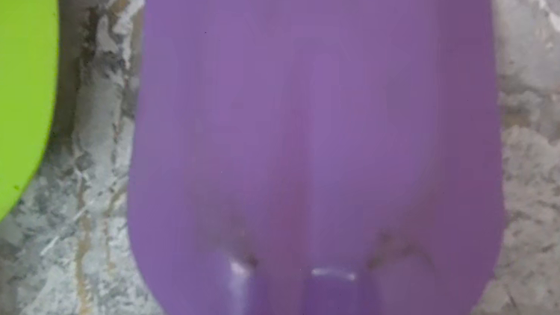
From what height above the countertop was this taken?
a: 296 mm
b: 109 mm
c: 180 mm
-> b
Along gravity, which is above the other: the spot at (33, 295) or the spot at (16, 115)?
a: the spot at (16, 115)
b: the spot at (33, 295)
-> a
